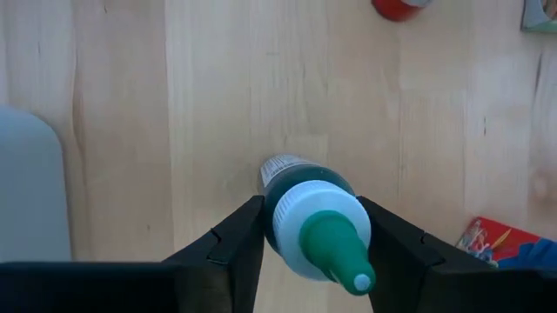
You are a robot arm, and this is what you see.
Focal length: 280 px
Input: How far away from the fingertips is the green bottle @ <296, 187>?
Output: 2.5 centimetres
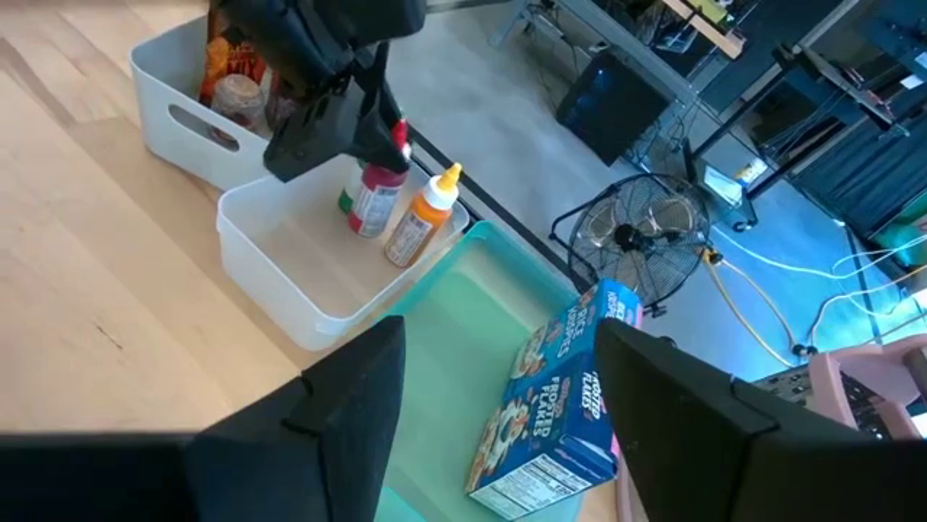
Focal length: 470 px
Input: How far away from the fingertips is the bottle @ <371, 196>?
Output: 31.2 centimetres
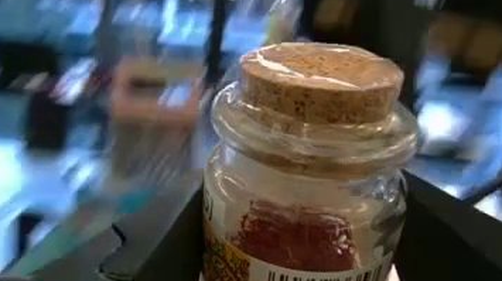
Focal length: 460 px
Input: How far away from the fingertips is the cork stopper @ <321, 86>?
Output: 4.0 centimetres
